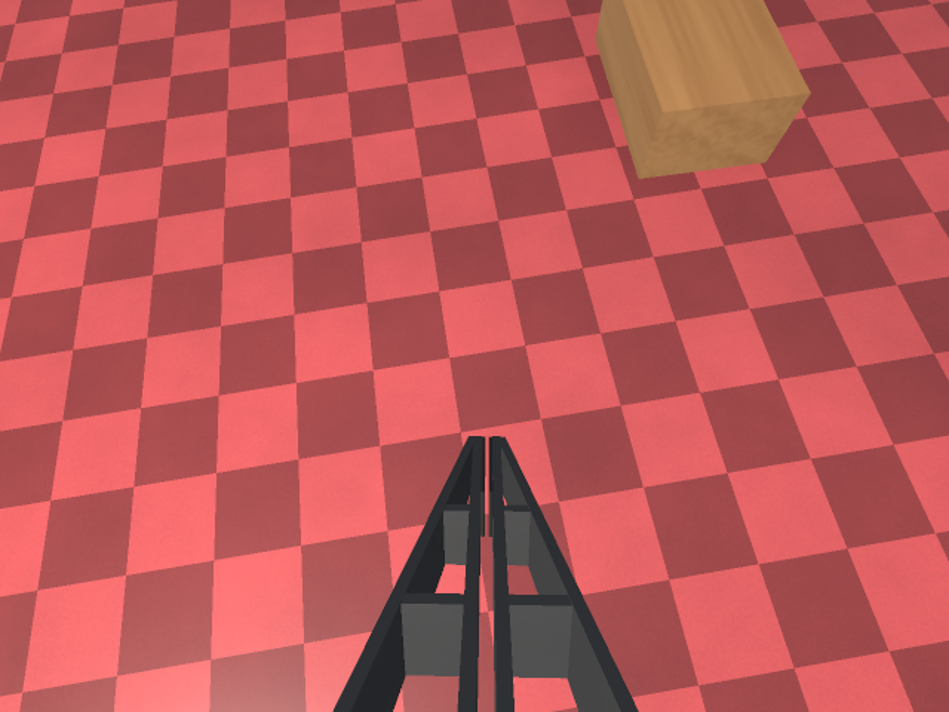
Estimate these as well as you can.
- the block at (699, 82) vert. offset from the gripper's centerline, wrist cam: 0.09 m up.
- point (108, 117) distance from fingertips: 0.23 m.
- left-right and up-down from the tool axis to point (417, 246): 0.03 m left, 0.03 m up.
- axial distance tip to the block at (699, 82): 0.09 m.
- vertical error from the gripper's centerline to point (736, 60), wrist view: 0.10 m up.
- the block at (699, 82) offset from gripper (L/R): 0.07 m right.
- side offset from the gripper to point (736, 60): 0.08 m right.
